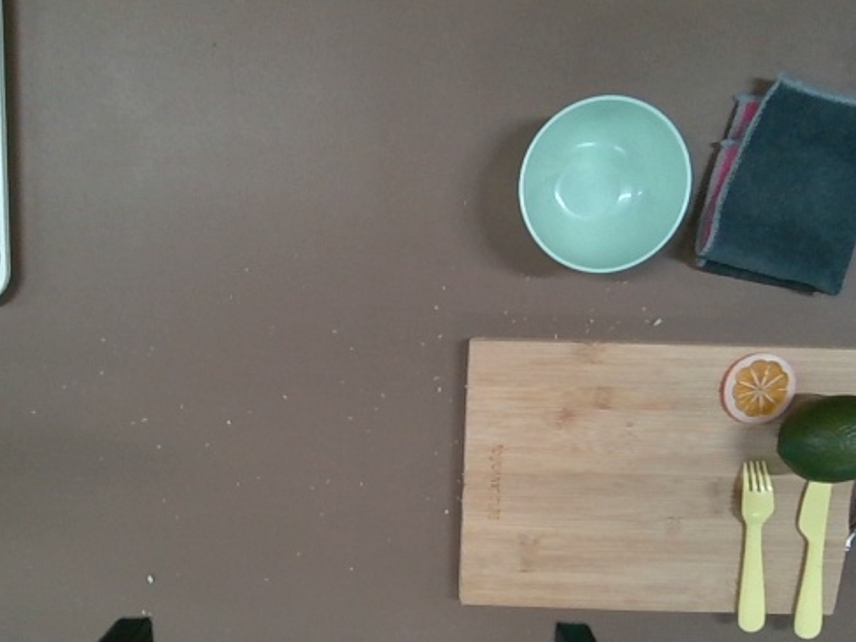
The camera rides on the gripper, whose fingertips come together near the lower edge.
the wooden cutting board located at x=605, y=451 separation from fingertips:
43.5cm.
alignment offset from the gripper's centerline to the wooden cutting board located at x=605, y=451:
Right by 18.1cm and down by 3.5cm.
